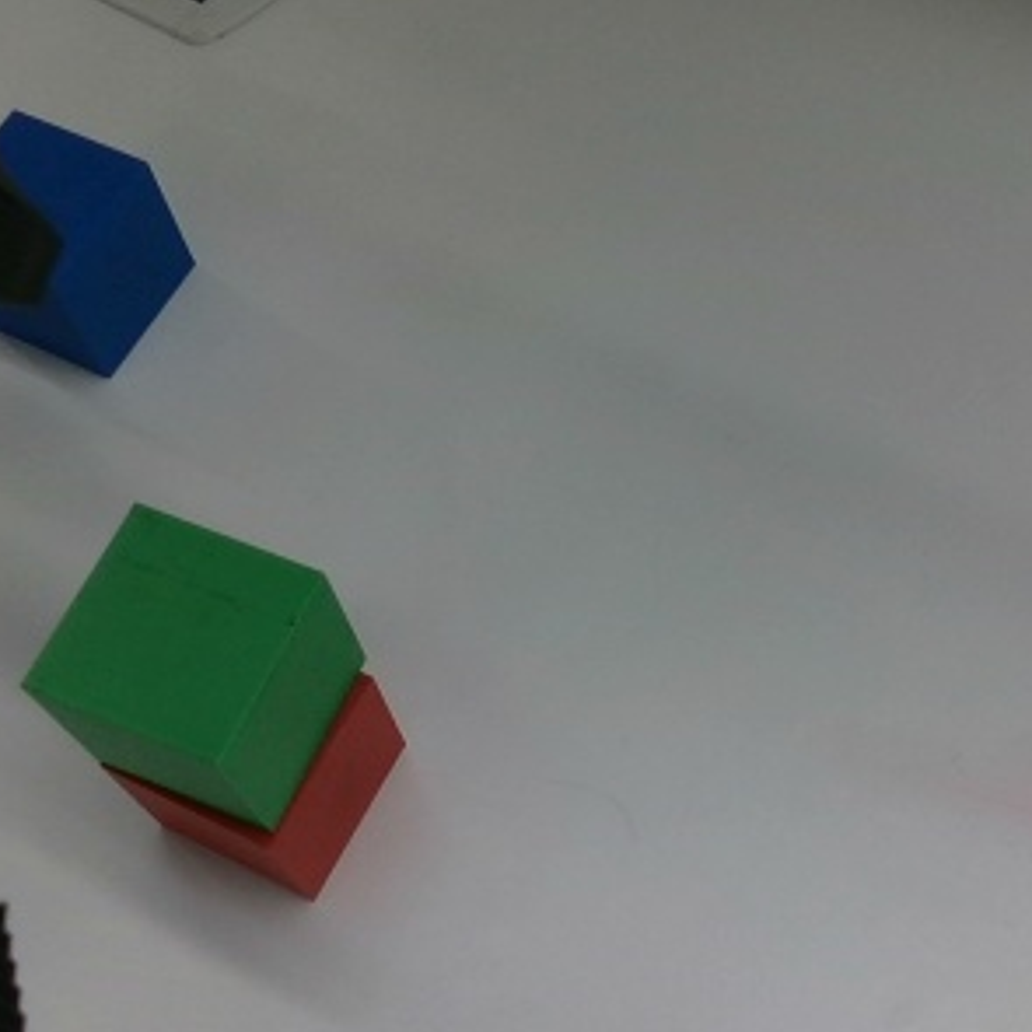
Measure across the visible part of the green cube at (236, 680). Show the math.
Real size ≈ 6.3 cm
Edge pixels: (76, 600), (326, 725)
Size in the image = √((326 − 76)² + (725 − 600)²) = 280 px
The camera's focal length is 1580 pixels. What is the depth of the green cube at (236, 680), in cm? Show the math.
Distance from the camera = focal length × real size / size in the image = 1580 × 6.3 / 280 = 35.5 cm
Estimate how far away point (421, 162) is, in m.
0.521
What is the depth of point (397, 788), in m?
0.427
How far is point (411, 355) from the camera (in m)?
0.487
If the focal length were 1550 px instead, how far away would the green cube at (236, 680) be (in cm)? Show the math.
Distance from the camera = focal length × real size / size in the image = 1550 × 6.3 / 280 = 34.9 cm
